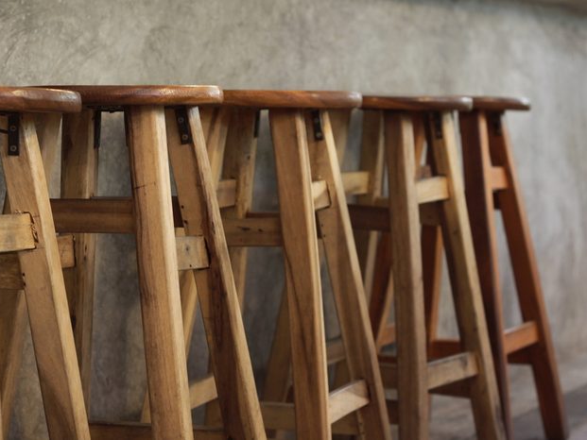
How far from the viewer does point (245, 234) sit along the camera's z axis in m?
3.30

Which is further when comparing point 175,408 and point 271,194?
point 271,194

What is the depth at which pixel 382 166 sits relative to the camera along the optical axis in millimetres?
4325

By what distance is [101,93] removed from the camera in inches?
97.9

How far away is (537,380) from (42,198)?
8.01 ft

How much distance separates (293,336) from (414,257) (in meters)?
0.55

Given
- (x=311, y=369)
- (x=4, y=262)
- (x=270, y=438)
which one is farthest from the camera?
(x=270, y=438)

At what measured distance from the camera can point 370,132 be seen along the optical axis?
4.34m

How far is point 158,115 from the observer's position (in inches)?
101

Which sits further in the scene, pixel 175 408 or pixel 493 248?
pixel 493 248

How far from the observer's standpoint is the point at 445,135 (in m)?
3.85

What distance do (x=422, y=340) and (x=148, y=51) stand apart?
33.3 inches

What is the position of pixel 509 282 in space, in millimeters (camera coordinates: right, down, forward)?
(706, 206, 5645)

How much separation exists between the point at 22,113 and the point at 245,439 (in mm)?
821

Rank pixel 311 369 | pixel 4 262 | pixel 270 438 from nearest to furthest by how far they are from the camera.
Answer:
pixel 4 262 < pixel 311 369 < pixel 270 438

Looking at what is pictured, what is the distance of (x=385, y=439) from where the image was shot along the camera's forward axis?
3.39 m

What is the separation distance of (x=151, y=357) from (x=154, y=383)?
4cm

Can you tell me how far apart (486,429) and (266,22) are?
1.07 metres

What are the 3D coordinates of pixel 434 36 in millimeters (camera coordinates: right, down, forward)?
(406, -530, 4970)

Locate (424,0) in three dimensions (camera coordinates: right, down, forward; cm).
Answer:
(37, -63, 490)

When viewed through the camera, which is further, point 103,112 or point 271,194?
point 271,194

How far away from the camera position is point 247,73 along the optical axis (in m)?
3.92

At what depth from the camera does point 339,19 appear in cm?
439
